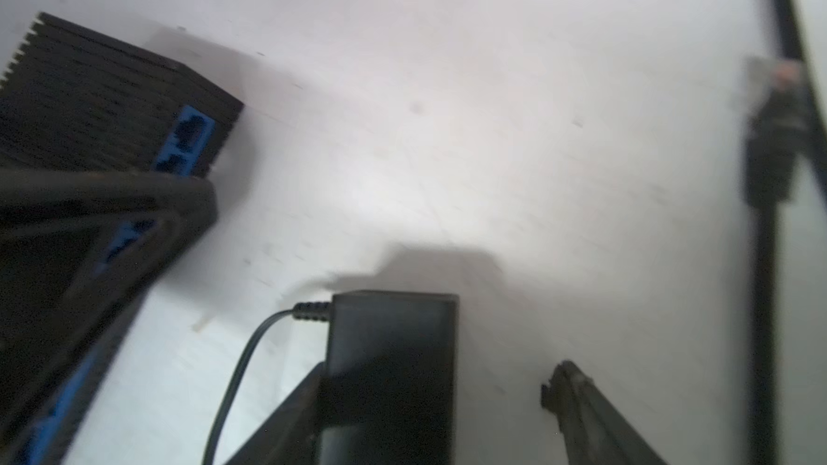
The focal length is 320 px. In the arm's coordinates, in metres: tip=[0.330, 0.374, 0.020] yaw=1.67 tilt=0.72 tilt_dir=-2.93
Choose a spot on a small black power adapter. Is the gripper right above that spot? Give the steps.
Small black power adapter: at (392, 359)
Going straight down, the gripper lands at: (443, 377)
Gap right in the picture ~ -0.012 m
Gap up in the picture ~ 0.008 m
Picture right, in the arm's axes = (cos(yaw), sin(yaw)) = (cos(1.67), sin(1.67)) = (-0.099, 0.995)
Picture up, in the arm's axes = (-sin(yaw), cos(yaw)) = (-0.995, -0.099)
Move = gap right * picture right + gap up * picture up = -0.012 * (-0.099, 0.995) + 0.008 * (-0.995, -0.099) = (-0.007, -0.013) m
Goal = tip + move = (0.330, 0.374) + (-0.007, -0.013) = (0.323, 0.361) m
Distance to move = sqrt((-0.007)**2 + (-0.013)**2) = 0.015 m
Lined up (within 0.02 m)? 0.015 < 0.02, so yes
